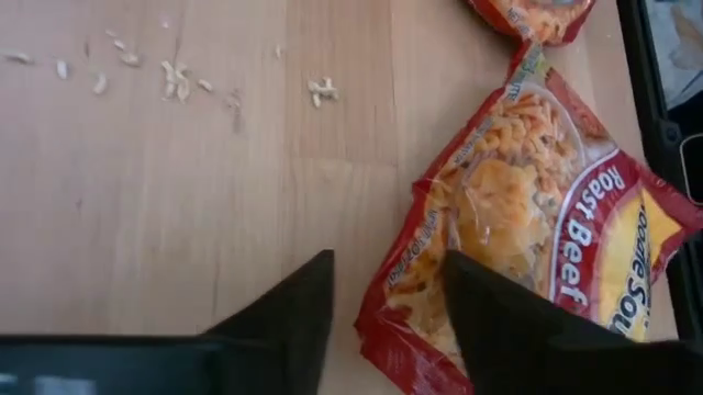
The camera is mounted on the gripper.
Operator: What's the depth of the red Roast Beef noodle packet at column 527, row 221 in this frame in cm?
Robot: 10.1
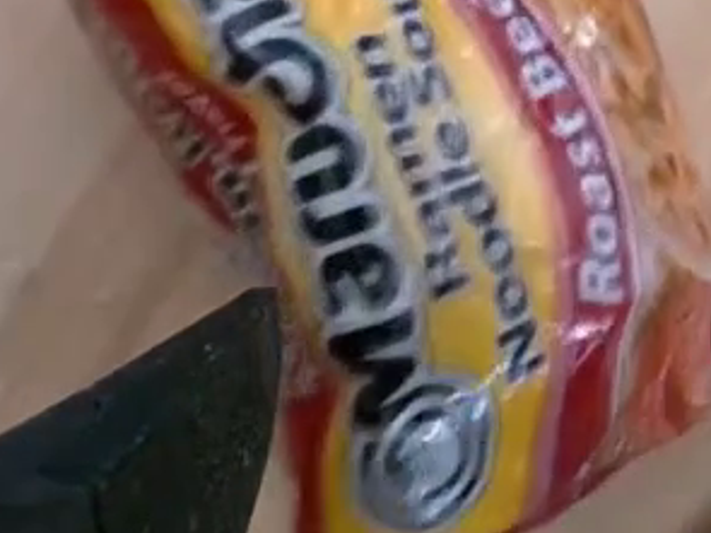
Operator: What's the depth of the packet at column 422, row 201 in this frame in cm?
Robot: 10.7
